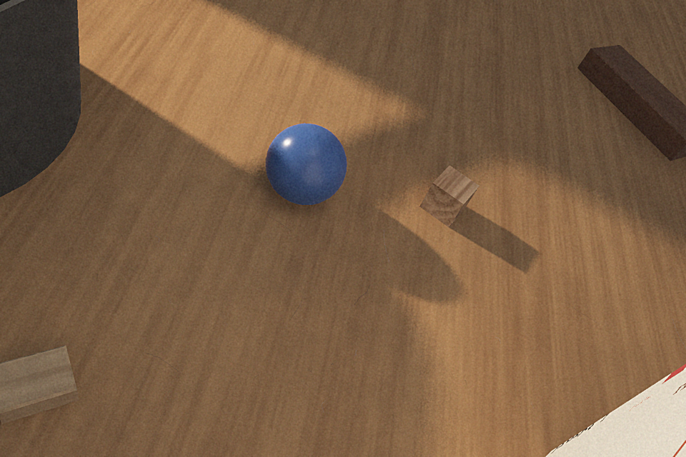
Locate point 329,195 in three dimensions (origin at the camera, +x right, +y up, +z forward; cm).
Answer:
(-0.7, 1.7, 31.4)

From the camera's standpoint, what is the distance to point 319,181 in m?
0.303

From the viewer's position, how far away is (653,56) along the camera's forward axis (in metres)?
0.559

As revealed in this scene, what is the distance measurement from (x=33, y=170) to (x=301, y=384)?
0.165 m

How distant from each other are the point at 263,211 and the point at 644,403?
197 millimetres

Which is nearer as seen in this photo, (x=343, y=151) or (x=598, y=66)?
(x=343, y=151)

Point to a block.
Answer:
(449, 196)

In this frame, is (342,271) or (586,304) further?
(586,304)

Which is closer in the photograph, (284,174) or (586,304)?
(284,174)

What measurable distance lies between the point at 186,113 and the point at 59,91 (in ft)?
0.263

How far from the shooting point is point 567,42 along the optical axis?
53.0cm

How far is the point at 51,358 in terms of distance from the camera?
0.232 metres

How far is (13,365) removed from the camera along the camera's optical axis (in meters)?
0.227

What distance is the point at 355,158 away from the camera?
0.365 m

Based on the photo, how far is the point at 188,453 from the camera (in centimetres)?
23.5

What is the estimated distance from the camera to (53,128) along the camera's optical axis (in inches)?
11.41

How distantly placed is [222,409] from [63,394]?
61 millimetres

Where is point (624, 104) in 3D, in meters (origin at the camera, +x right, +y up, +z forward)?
(0.221, 0.098, 0.477)
